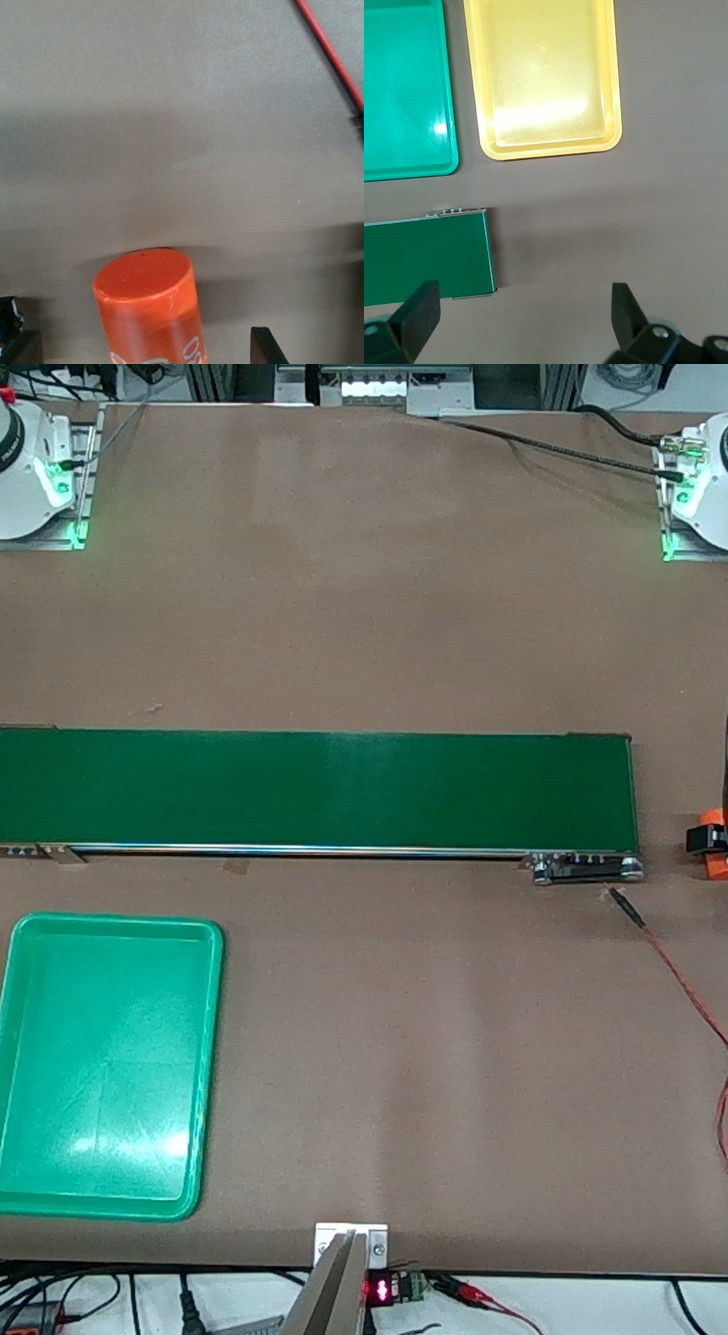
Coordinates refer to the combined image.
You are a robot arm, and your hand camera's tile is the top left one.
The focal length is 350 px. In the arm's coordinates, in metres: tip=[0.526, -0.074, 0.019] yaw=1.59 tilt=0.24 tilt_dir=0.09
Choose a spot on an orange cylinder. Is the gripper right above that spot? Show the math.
Orange cylinder: at (150, 336)
Going straight down, the gripper lands at: (148, 336)
Offset right in the image ~ 0.001 m
Offset up in the image ~ 0.012 m
Image right, in the arm's axes = (cos(yaw), sin(yaw)) = (cos(1.59), sin(1.59)) = (-0.019, 1.000)
Image up, in the arm's axes = (-sin(yaw), cos(yaw)) = (-1.000, -0.019)
Move = offset right * image right + offset up * image up = 0.001 * (-0.019, 1.000) + 0.012 * (-1.000, -0.019) = (-0.012, 0.001) m
Target = tip + move = (0.526, -0.074) + (-0.012, 0.001) = (0.514, -0.073) m
Distance to move = sqrt((-0.012)**2 + 0.001**2) = 0.012 m
Lined up (within 0.02 m)? 0.012 < 0.02, so yes
